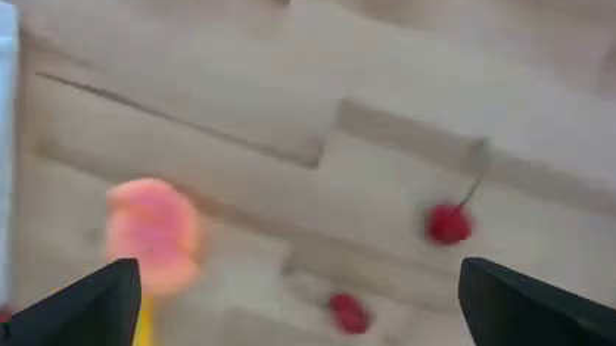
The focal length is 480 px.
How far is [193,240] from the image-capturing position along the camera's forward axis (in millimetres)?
242

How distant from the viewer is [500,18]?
0.275m

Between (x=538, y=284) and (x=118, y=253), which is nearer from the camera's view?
(x=538, y=284)

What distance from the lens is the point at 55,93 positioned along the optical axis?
0.861 feet

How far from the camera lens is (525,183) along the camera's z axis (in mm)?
277

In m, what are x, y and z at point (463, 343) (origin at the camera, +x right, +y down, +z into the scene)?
(0.089, 0.098, 0.278)

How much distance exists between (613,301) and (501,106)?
0.420ft

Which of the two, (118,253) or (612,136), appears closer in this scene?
(118,253)

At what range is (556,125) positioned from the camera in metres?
0.278

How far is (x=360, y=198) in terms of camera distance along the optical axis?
273 mm

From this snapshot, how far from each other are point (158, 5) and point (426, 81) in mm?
154

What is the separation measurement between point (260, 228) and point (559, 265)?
17.0 centimetres

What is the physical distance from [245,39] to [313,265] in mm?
132

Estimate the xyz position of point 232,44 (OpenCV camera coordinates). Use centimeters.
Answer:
(-4.2, -7.1, 26.7)

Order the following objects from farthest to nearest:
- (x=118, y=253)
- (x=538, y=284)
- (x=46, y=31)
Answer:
(x=46, y=31) > (x=118, y=253) > (x=538, y=284)

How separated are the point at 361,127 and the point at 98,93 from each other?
0.149m

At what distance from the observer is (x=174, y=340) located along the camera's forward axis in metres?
0.268

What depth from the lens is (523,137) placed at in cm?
27.7

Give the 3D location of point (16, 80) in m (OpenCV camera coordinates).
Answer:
(-0.165, -0.053, 0.260)

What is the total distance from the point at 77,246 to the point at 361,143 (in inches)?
6.79

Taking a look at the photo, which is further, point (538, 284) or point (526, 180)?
point (526, 180)

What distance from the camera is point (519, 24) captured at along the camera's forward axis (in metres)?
0.276

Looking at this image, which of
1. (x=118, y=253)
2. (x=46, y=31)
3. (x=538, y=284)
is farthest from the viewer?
(x=46, y=31)
